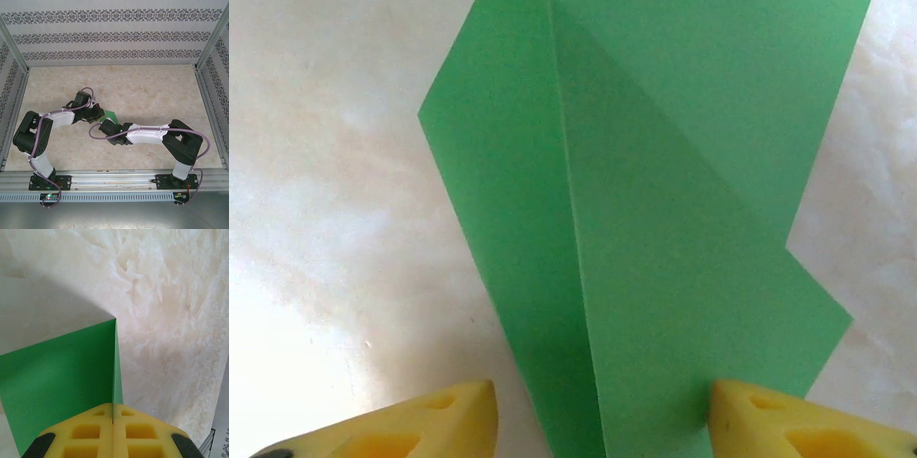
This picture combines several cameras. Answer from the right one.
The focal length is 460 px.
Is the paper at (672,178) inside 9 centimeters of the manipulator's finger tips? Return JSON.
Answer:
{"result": true}
